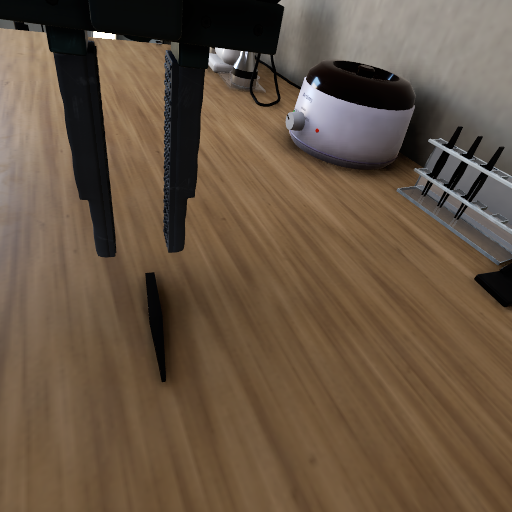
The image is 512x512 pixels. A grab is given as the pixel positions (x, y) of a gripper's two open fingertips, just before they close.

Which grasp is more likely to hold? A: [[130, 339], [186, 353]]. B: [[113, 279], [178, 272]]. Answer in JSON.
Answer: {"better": "A", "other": "slips"}

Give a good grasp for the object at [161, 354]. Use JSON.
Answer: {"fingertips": [[133, 324], [178, 318]]}

